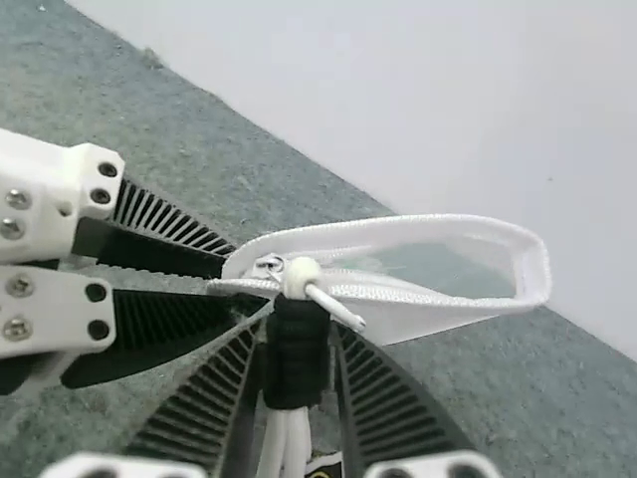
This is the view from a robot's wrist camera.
Q: Straight-line distance, the point at [579, 330] to the white bead at [299, 276]? Measure in centimeters. Tell me briefly.
A: Straight line: 47.6 cm.
Q: Ranking the point at [175, 347] and the point at [579, 330] by distance from the camera, which comes out farther? Tell me briefly.
A: The point at [579, 330] is deeper.
Q: Seen from the camera, which is farther off, the point at [117, 69] or the point at [316, 343]? Tell me briefly.
A: Farther: the point at [117, 69]
Q: Kindly provide the distance between the point at [175, 347] and the point at [88, 367]. Measure in centimeters. Tell me briefly.
A: ~2.7 cm
Q: Tell me if the white bead at [299, 276] is beyond 20 cm from the camera. Answer yes or no.
A: No.
Q: Which one is more distant from the lens: the point at [617, 16] or the point at [103, 243]? Tell me briefly.
A: The point at [617, 16], I'd say.
Q: What's the depth of the point at [88, 367] in this frame? Measure in centimeters. Tell me briefly.
A: Roughly 13.1 cm.
